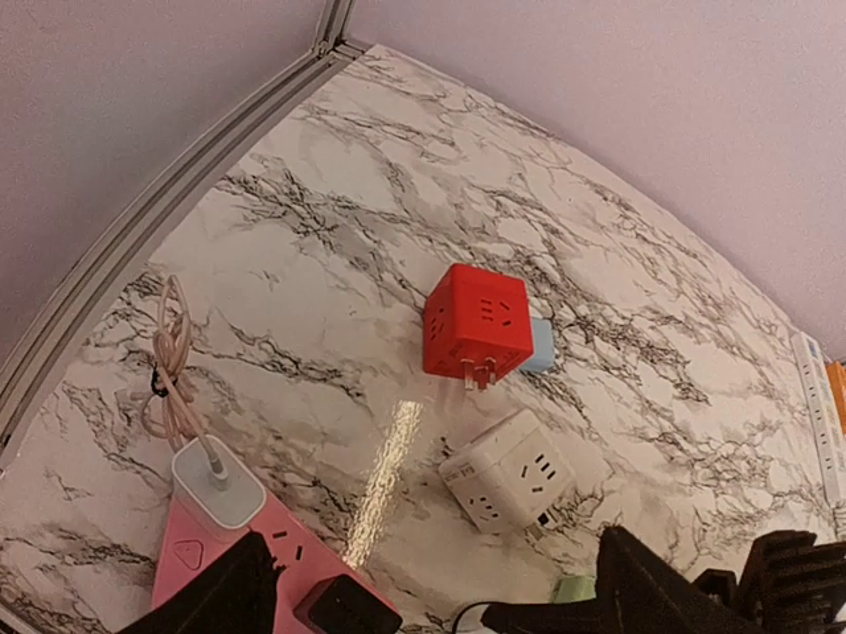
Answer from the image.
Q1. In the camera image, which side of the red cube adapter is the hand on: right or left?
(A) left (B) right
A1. (A)

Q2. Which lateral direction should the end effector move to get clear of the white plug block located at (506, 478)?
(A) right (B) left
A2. (B)

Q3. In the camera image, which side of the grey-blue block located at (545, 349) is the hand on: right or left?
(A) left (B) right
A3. (A)

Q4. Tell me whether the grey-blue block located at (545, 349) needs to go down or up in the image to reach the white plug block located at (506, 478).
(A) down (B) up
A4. (A)

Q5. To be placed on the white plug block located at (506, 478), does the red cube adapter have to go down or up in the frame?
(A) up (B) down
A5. (B)

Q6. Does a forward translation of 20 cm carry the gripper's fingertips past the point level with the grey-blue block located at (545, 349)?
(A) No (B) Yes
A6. (A)

